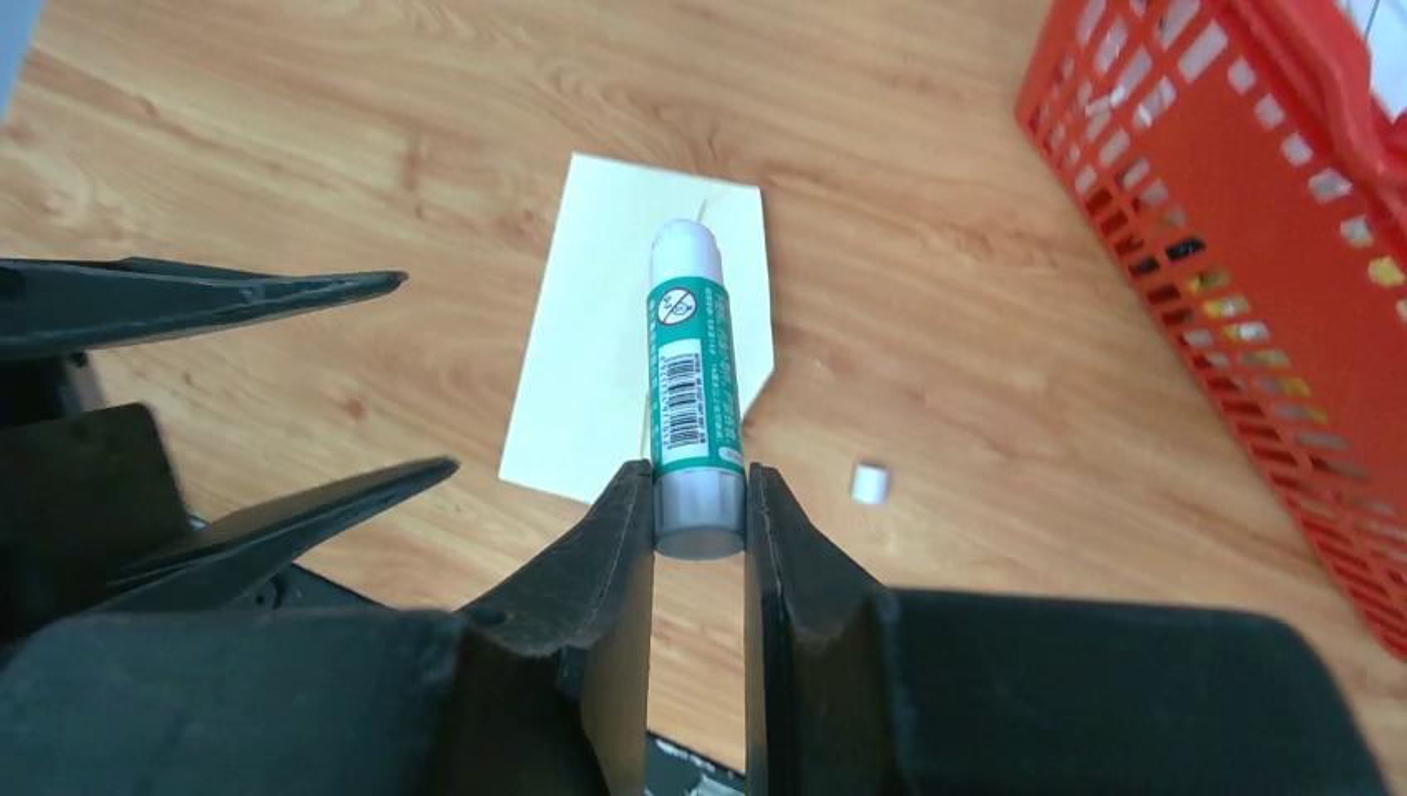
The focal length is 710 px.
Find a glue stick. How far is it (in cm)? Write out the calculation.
Pixel: (696, 423)
Edge pixels: (652, 392), (736, 388)
Apparent size = sqrt((736 - 652)^2 + (392 - 388)^2) = 84 px
Actual size: about 1.8 cm
Depth = focal length * actual size / apparent size = 710 * 1.8 / 84 = 15.2 cm
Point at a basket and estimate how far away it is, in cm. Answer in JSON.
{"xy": [1218, 140], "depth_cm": 26.7}
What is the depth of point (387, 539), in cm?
48.2
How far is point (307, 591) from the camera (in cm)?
48.7
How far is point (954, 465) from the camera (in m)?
0.436
